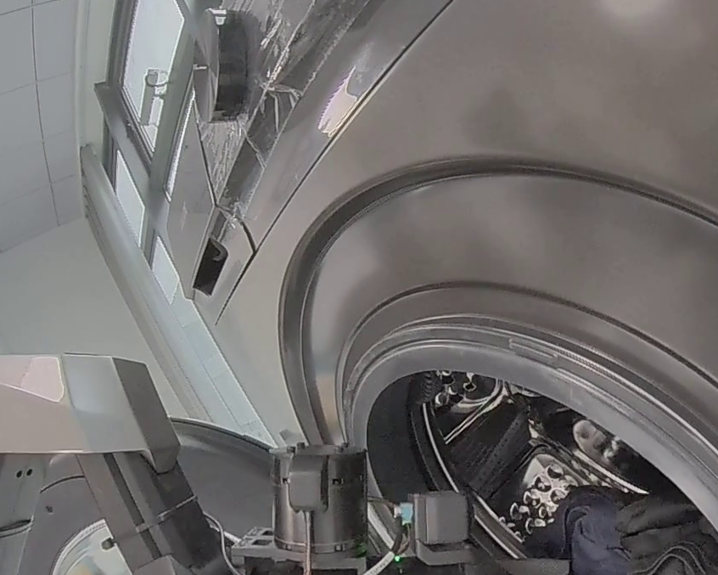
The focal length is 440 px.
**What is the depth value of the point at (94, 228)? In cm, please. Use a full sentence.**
The point at (94, 228) has a depth from the camera of 398.7 cm.

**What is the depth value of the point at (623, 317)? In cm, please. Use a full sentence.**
The point at (623, 317) has a depth from the camera of 12.5 cm.

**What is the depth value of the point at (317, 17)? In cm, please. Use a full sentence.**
The point at (317, 17) has a depth from the camera of 16.0 cm.

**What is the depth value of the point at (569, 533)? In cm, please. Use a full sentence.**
The point at (569, 533) has a depth from the camera of 37.4 cm.

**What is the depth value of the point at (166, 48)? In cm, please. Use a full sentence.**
The point at (166, 48) has a depth from the camera of 203.3 cm.

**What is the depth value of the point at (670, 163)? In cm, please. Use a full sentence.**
The point at (670, 163) has a depth from the camera of 9.4 cm.

